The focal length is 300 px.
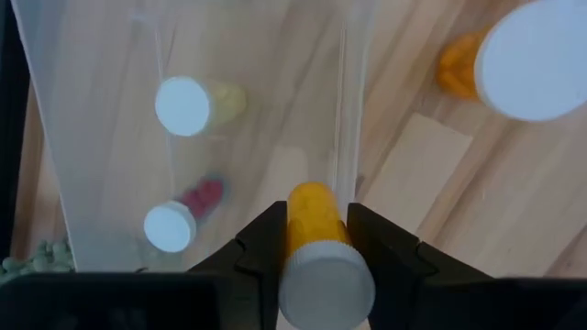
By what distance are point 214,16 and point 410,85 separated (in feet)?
0.415

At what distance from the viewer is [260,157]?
20.2 centimetres

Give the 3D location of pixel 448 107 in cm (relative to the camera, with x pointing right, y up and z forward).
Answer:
(9.4, 3.7, 18.0)

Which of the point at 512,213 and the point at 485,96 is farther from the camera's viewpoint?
the point at 512,213

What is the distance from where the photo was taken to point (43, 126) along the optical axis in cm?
21.3

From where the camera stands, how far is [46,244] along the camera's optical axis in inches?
8.74

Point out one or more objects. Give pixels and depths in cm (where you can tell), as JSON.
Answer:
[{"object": "clear bin", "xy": [101, 137]}, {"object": "orange bottle", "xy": [315, 243], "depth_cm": 7.4}]

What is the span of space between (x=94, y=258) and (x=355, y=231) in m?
0.240

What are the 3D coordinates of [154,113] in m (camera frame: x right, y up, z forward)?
(-0.096, 0.037, 0.201)

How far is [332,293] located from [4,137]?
0.257m

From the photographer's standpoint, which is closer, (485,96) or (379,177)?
(485,96)

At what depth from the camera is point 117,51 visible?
0.192 m

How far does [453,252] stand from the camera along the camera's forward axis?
0.678 feet

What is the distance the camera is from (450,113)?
0.594 feet

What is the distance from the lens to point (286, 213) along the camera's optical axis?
0.102 metres

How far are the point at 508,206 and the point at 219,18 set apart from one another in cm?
22.0

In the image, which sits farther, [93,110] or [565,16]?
[93,110]

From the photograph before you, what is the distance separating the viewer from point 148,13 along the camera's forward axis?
18.3 centimetres
